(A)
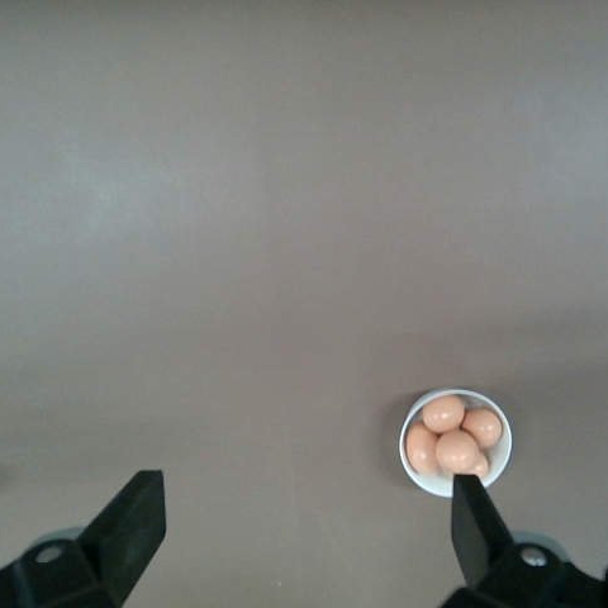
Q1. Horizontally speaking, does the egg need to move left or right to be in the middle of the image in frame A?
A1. Left

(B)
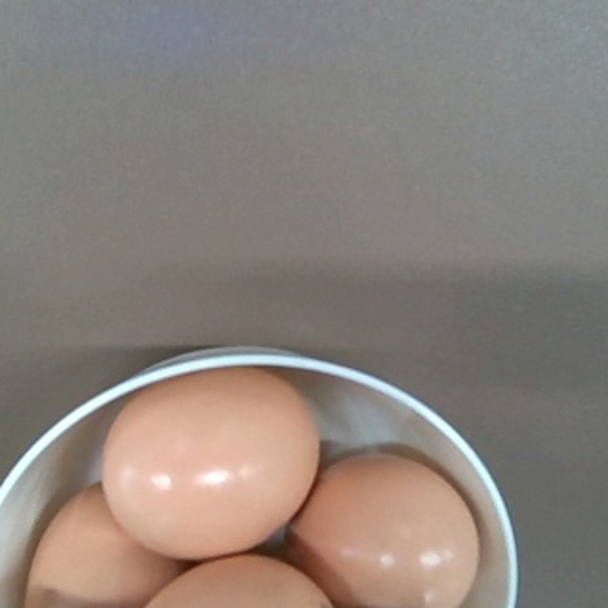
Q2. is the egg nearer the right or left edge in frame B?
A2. Left

